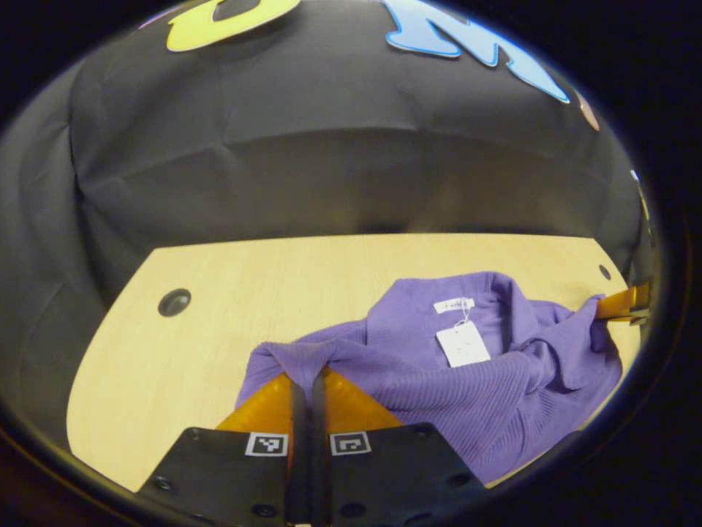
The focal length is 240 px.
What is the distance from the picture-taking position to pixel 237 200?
1.198ft

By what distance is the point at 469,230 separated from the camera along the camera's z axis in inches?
16.24

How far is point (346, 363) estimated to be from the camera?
139 mm

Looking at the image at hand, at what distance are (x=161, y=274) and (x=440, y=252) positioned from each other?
0.485 metres

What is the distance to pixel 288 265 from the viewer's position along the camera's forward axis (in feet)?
1.132

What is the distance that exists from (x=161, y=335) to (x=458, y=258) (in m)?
0.465

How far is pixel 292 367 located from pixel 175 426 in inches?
7.56

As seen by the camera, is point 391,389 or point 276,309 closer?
point 391,389

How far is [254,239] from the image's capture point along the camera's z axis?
42.3cm

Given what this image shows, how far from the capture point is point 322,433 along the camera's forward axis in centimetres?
6.3

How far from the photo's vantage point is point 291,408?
80 mm

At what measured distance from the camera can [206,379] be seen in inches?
7.31

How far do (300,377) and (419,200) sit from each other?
0.350 m

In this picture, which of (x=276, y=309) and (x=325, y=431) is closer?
(x=325, y=431)

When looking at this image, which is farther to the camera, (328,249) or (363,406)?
(328,249)

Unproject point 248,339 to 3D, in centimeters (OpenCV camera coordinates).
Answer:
(-11.5, 9.9, 23.7)

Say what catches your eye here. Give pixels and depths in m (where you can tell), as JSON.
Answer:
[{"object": "white tag", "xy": [462, 344], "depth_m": 0.215}, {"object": "purple garment", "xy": [476, 380]}, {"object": "pale wooden table", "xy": [191, 351], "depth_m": 0.210}]

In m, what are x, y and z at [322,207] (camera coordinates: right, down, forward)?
(-0.046, -0.107, 0.379)
